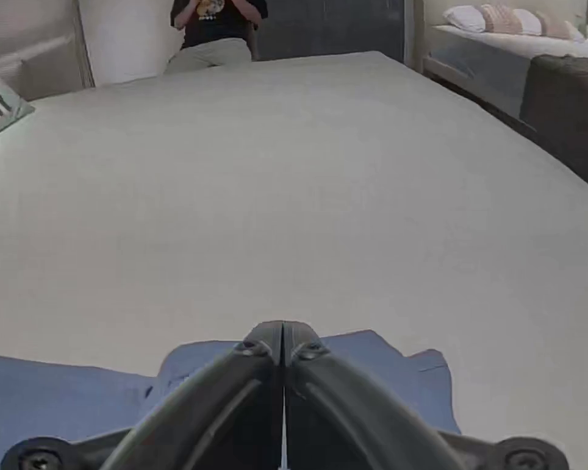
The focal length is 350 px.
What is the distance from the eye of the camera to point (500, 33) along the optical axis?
6.681 ft

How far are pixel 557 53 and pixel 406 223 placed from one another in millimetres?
1868

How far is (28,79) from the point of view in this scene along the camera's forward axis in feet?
5.377

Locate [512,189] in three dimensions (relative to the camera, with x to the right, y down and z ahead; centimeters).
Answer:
(31.6, -5.5, 43.6)

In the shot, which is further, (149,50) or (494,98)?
(149,50)

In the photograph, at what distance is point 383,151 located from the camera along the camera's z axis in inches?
21.67

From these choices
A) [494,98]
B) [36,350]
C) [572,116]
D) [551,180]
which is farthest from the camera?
[494,98]

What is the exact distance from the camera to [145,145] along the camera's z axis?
646 mm

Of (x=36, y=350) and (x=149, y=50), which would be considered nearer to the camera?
(x=36, y=350)

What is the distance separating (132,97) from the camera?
0.992m

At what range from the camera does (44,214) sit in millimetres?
464

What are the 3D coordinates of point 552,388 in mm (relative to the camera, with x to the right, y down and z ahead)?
(205, 134, 216)

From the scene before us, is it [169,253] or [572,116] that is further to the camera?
[572,116]

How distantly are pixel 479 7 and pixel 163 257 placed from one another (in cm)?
296.8

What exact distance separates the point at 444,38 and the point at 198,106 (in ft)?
7.481

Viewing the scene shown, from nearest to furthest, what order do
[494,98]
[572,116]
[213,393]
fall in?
[213,393]
[572,116]
[494,98]

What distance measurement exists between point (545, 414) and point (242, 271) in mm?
309

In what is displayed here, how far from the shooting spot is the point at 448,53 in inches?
86.22

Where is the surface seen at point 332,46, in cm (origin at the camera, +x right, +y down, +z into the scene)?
(33.5, -160.2, 265.9)

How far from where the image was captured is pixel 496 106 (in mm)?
1741

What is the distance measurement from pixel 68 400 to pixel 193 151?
0.473 meters

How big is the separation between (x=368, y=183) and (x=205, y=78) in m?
0.873

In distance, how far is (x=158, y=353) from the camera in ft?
0.925
